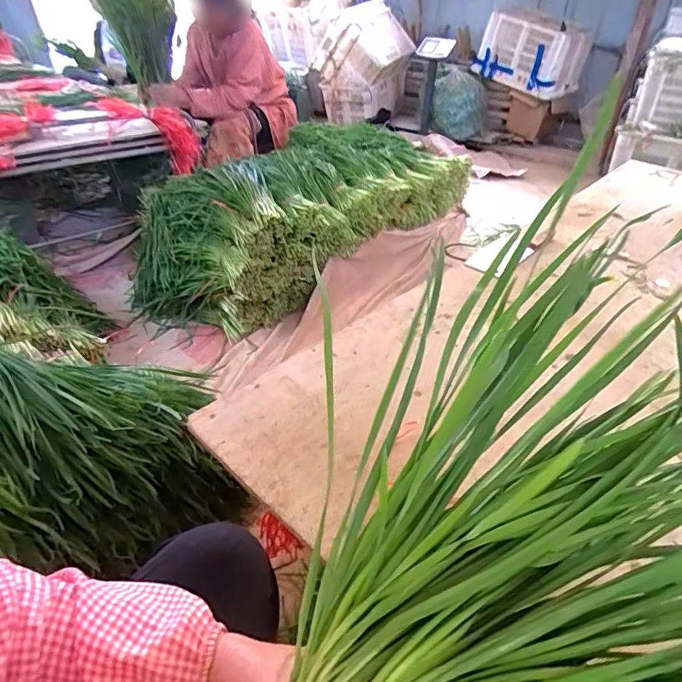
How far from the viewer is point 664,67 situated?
6.772ft

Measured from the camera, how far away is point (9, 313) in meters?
0.992

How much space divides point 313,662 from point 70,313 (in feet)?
3.666

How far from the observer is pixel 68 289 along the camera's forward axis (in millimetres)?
1340

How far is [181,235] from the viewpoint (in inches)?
54.59

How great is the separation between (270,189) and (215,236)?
0.711 feet

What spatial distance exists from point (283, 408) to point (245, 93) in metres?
1.724

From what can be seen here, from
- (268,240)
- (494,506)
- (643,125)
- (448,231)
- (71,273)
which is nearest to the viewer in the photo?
(494,506)

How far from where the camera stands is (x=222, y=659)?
0.319 meters

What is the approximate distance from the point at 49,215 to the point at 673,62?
2.781 meters

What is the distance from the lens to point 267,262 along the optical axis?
129.6 centimetres

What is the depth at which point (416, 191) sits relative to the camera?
1.596 m

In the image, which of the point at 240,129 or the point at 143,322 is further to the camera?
the point at 240,129

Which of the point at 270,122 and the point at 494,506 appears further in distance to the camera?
the point at 270,122

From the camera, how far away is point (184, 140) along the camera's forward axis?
1613 millimetres

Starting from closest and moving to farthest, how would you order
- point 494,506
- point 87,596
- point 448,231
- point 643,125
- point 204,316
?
1. point 494,506
2. point 87,596
3. point 204,316
4. point 448,231
5. point 643,125

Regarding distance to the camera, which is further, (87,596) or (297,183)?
(297,183)

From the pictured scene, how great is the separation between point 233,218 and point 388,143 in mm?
794

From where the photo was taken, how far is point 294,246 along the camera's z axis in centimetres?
135.0

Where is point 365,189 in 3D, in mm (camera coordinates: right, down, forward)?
(77, -483, 1461)

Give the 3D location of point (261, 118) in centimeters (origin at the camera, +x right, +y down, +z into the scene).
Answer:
(-33.5, -93.8, 193.9)

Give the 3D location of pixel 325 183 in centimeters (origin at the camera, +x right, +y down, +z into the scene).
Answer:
(-5.0, -50.6, 148.0)

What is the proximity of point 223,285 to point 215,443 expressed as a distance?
0.834m
